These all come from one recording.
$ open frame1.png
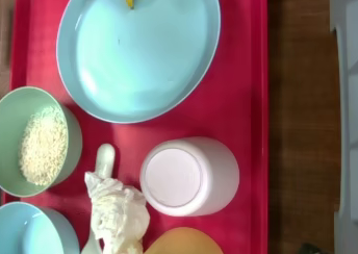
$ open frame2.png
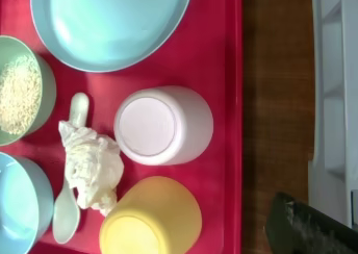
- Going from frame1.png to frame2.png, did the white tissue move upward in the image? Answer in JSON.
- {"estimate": "yes"}
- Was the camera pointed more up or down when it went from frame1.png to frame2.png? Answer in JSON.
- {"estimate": "down"}
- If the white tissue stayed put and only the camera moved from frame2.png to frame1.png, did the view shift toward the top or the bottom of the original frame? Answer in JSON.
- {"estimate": "the top"}
